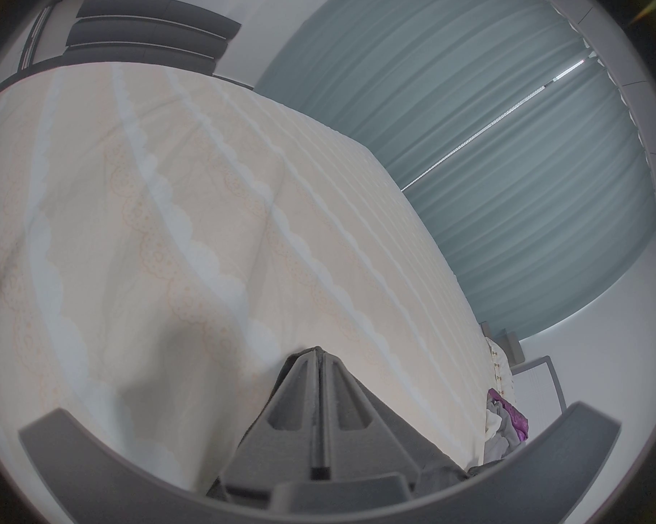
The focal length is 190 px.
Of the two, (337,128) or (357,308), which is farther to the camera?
(337,128)

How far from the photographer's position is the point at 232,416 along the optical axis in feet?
0.201

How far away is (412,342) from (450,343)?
202 mm

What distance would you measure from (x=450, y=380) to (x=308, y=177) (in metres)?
0.382

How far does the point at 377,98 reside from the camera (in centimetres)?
102.3

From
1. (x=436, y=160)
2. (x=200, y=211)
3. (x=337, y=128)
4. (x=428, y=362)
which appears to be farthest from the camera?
(x=337, y=128)

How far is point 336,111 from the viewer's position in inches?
46.19

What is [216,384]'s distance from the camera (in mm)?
64

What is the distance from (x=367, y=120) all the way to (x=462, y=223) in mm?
969

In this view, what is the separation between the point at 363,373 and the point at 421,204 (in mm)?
1307

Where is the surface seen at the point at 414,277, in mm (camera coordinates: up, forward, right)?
(-28, 332, 162)

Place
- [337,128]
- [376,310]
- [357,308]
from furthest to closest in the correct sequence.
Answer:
[337,128] → [376,310] → [357,308]

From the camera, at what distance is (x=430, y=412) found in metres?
0.166

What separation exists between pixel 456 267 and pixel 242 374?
152.2 centimetres

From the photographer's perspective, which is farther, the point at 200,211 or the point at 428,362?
the point at 428,362

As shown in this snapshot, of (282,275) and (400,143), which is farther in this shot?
(400,143)

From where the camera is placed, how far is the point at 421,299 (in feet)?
0.986

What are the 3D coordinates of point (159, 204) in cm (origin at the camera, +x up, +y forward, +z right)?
(3.3, 8.1, -9.6)

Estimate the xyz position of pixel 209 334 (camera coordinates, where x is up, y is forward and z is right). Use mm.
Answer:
(-34, 74, -54)

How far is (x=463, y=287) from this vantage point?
1.264 meters

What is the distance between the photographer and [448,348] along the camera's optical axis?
1.011 ft

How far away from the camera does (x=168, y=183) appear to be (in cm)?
9.0

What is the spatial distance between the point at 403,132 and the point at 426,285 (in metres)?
1.176
